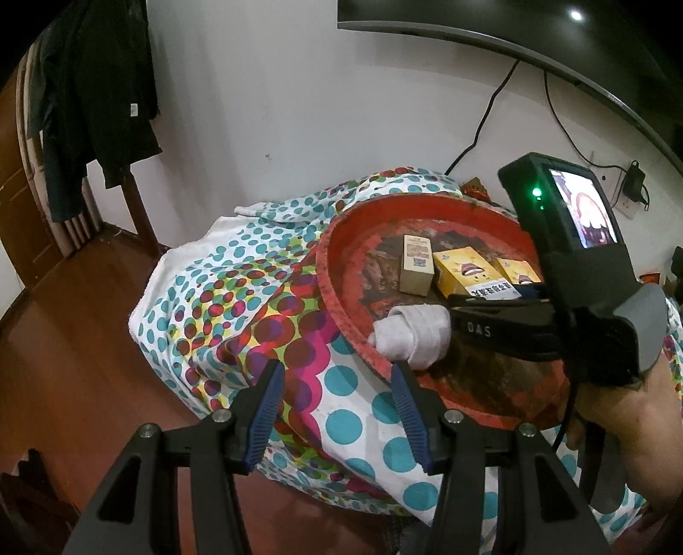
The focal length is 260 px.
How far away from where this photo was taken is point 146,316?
37.6cm

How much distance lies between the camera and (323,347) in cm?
20.3

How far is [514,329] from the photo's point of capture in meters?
0.106

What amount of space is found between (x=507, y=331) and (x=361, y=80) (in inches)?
20.92

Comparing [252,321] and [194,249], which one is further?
[194,249]

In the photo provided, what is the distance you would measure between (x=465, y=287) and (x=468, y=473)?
17.8cm

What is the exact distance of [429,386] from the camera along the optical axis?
17.8cm

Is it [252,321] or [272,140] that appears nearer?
[252,321]

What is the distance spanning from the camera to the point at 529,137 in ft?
1.060

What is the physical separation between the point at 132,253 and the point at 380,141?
66.54 inches

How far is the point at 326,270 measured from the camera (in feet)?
0.688

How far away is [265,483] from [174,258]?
0.649 m

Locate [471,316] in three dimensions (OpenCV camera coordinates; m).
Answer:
(0.078, 0.012, 0.137)

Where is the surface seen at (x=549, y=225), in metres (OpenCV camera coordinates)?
(0.097, -0.032, 0.088)

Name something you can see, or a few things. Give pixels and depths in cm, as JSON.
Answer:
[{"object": "dotted cloth", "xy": [239, 299], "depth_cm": 36.5}]

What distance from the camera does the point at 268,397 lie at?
0.300 ft

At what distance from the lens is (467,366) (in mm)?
189

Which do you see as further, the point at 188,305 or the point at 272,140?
the point at 272,140
